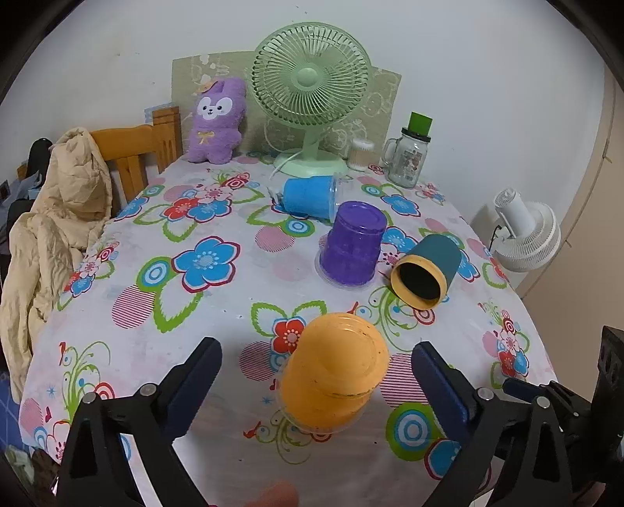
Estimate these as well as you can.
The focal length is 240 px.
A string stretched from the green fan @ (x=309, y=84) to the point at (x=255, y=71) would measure 11 centimeters.
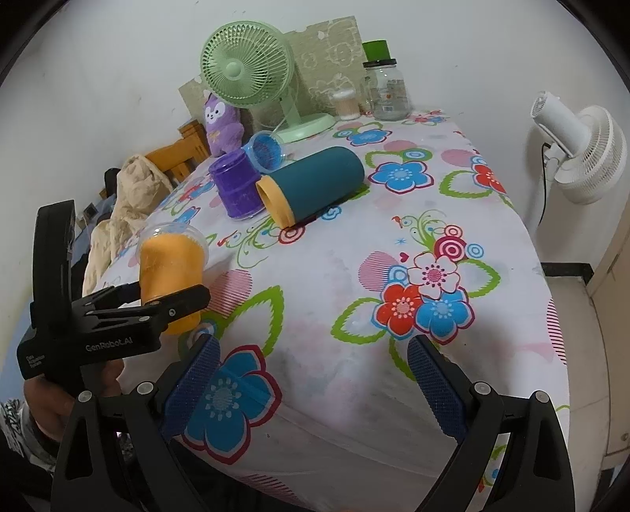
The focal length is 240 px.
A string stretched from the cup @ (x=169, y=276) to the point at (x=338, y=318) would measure 14 centimeters.
